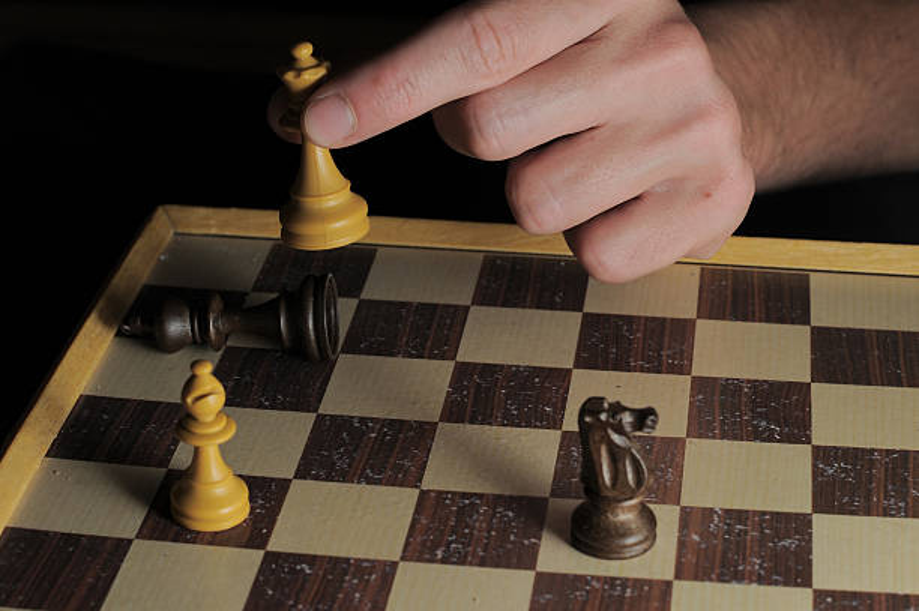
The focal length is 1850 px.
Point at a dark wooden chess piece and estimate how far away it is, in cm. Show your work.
Position in the image: (268, 320)
Edge pixels: (122, 325), (337, 317)
Span in pixels = √((337 - 122)² + (325 - 317)²) = 215 px
Physical span ≈ 6.2 cm
Depth = focal length · physical span / span in pixels = 1850 · 6.2 / 215 = 53.3 cm
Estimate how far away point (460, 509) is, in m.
0.478
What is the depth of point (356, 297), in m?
0.567
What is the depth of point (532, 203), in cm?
51.2
